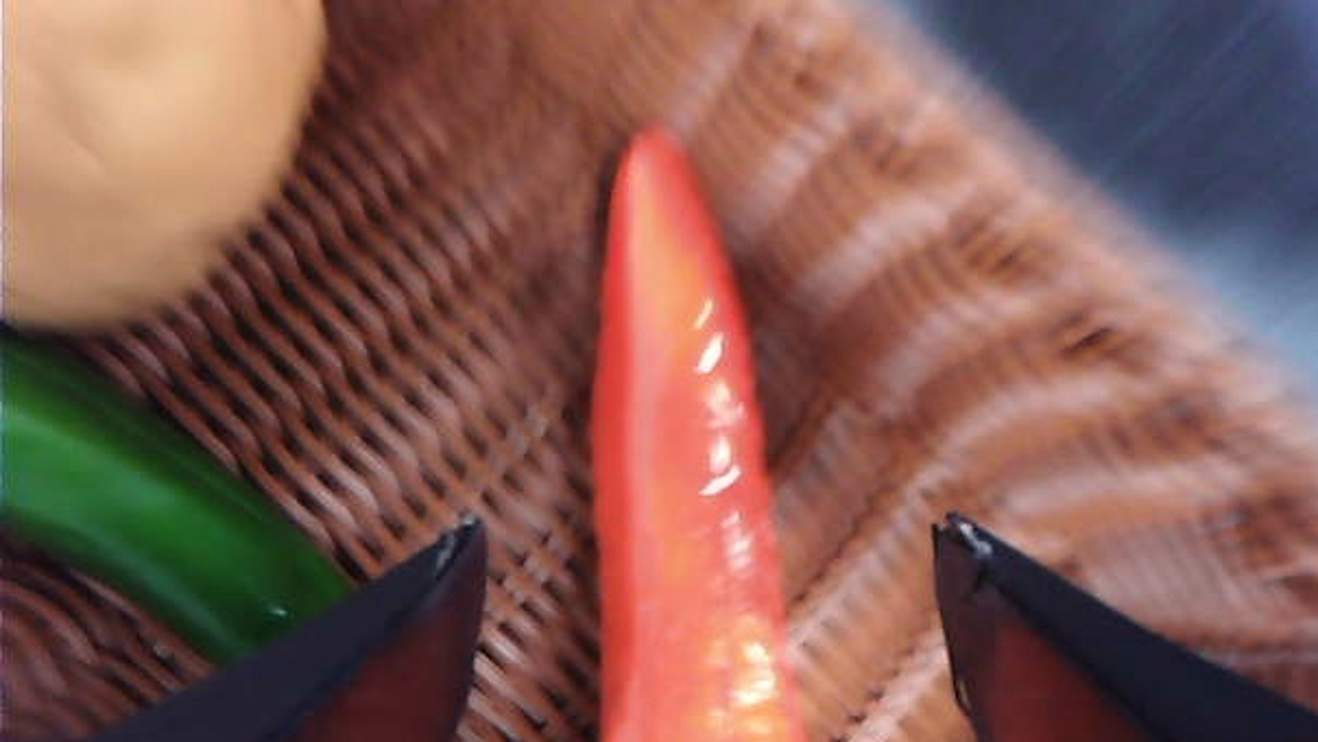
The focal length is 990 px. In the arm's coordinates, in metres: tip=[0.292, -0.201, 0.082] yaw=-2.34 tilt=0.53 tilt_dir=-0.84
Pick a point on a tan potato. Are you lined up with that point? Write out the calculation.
Tan potato: at (142, 55)
Where the gripper would land: (705, 543)
Error right in the image ~ -0.082 m
Error up in the image ~ 0.071 m
Image right, in the arm's axes = (cos(yaw), sin(yaw)) = (cos(-2.34), sin(-2.34)) = (-0.696, -0.718)
Image up, in the arm's axes = (-sin(yaw), cos(yaw)) = (0.718, -0.696)
Move = error right * image right + error up * image up = -0.082 * (-0.696, -0.718) + 0.071 * (0.718, -0.696) = (0.108, 0.009) m
Target = tip + move = (0.292, -0.201) + (0.108, 0.009) = (0.400, -0.192) m
Distance to move = sqrt(0.108**2 + 0.009**2) = 0.108 m
Lined up (within 0.02 m)? 0.108 >= 0.02, so no
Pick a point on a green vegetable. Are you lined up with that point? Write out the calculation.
Green vegetable: at (153, 513)
Where the gripper would land: (705, 543)
Error right in the image ~ -0.088 m
Error up in the image ~ 0.005 m
Image right, in the arm's axes = (cos(yaw), sin(yaw)) = (cos(-2.34), sin(-2.34)) = (-0.696, -0.718)
Image up, in the arm's axes = (-sin(yaw), cos(yaw)) = (0.718, -0.696)
Move = error right * image right + error up * image up = -0.088 * (-0.696, -0.718) + 0.005 * (0.718, -0.696) = (0.065, 0.060) m
Target = tip + move = (0.292, -0.201) + (0.065, 0.060) = (0.357, -0.141) m
Distance to move = sqrt(0.065**2 + 0.060**2) = 0.088 m
Lined up (within 0.02 m)? 0.088 >= 0.02, so no
